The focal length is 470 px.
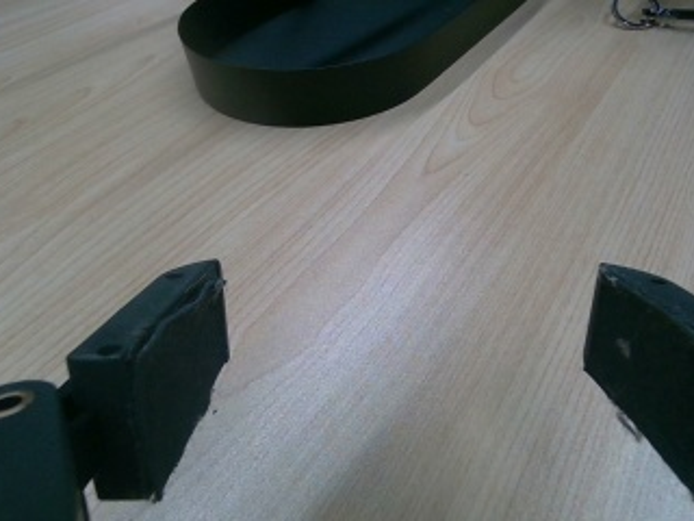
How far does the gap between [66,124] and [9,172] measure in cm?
4.4

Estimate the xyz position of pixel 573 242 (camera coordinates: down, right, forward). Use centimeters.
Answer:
(-0.7, 8.6, 17.5)

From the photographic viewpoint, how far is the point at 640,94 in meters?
0.242

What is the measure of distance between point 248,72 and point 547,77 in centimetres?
16.5

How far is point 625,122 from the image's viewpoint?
0.226 metres

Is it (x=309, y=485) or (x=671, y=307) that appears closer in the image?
(x=671, y=307)

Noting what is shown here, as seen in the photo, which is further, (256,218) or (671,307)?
(256,218)

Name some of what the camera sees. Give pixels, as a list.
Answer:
- clip (666,11)

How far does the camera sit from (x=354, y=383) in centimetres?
14.3

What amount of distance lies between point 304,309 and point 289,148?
3.91 inches

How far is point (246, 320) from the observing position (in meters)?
0.163

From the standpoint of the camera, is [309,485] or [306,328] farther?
[306,328]

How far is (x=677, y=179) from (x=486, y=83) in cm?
11.1

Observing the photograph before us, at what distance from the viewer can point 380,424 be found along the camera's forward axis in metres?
0.134

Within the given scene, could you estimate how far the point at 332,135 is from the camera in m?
0.236

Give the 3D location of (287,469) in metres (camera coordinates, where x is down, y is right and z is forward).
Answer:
(0.057, -0.016, 0.127)

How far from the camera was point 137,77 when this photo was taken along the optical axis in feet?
0.977

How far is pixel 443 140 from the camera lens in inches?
8.93
